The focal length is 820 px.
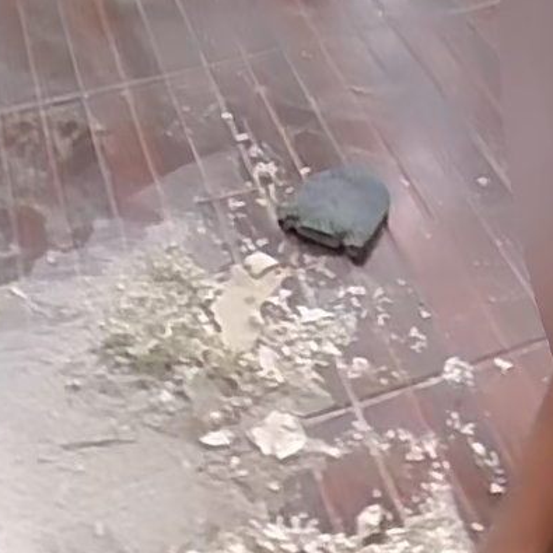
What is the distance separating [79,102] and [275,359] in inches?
13.80

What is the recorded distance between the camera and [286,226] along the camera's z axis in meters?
0.665

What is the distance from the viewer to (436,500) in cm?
52.2

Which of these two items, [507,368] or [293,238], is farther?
[293,238]

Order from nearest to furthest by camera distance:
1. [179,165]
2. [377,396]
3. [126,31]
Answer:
[377,396], [179,165], [126,31]

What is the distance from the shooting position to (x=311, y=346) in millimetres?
597

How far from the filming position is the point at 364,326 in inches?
23.97

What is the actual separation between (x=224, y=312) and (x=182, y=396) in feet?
0.239

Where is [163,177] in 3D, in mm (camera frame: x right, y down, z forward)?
(-99, -87, 724)

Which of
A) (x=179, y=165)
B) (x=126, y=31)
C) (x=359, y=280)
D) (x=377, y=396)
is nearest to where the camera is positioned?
(x=377, y=396)

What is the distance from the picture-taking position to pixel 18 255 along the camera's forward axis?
0.664 meters

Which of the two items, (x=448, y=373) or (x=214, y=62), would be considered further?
(x=214, y=62)

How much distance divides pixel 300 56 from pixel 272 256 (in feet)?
0.887

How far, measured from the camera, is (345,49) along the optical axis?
840 millimetres

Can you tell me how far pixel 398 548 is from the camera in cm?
50.5

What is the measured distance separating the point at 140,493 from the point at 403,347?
0.204 meters

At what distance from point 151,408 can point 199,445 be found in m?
0.045

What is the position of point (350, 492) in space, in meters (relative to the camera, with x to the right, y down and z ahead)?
(0.047, 0.135, 0.529)

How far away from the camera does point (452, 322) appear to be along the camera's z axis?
60.6cm

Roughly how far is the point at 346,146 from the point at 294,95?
9.5 centimetres

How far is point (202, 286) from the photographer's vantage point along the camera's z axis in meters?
0.632

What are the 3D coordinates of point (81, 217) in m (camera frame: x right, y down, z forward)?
(-0.160, -0.049, 0.692)
